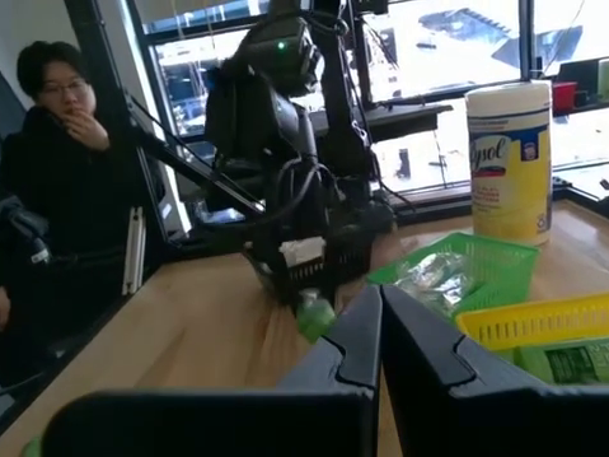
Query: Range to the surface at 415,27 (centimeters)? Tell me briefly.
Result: It's roughly 324.2 centimetres from the lens.
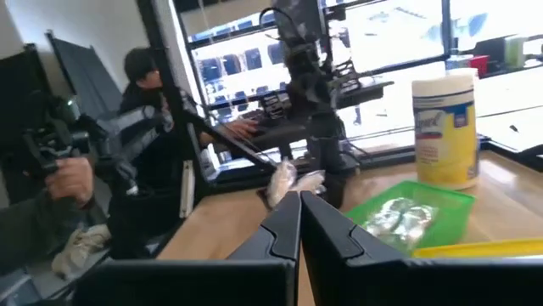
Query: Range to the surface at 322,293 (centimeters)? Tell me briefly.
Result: It's roughly 7.4 centimetres from the lens.
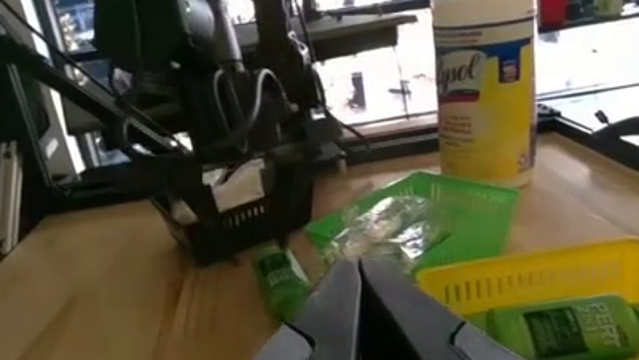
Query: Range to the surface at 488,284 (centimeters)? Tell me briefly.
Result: It's roughly 33.9 centimetres from the lens.
